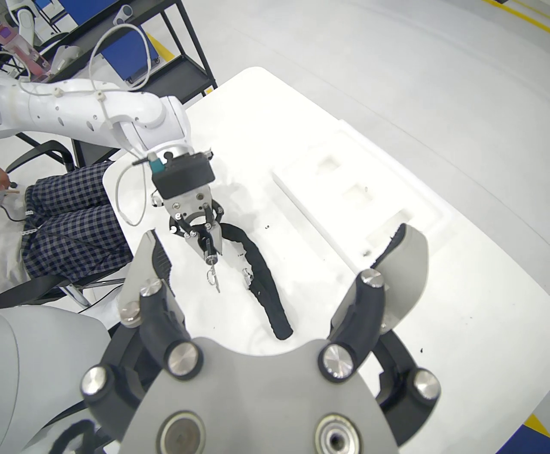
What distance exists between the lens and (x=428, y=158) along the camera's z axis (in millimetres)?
1070

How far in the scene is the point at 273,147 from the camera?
516 millimetres

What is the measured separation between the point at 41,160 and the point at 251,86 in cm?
221.6

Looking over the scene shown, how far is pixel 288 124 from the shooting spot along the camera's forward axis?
52.9 centimetres

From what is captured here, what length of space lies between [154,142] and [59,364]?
0.378 meters

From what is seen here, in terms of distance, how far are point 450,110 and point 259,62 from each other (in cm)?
141.3

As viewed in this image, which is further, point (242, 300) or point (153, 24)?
point (153, 24)

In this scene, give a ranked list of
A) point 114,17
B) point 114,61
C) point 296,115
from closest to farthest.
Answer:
point 296,115
point 114,17
point 114,61

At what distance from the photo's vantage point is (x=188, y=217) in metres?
0.319

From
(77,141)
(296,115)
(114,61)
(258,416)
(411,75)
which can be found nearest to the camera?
(258,416)

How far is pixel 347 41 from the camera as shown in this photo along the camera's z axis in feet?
5.043

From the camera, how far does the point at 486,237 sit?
356mm

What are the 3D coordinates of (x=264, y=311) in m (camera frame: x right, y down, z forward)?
(-0.004, 0.178, 0.392)

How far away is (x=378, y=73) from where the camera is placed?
1354 mm

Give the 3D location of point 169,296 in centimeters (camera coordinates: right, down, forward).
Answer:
(-4.1, 3.3, 8.6)

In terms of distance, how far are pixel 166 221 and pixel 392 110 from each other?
142.6cm

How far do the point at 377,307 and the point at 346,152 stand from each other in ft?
1.406

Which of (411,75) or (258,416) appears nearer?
(258,416)

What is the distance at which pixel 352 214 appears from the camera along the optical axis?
1.298 ft

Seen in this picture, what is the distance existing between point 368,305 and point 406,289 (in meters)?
0.021

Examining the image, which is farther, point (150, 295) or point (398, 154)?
point (398, 154)

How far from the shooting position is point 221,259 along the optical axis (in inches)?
17.45

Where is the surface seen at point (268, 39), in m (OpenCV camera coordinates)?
(0.016, -1.554, 1.715)
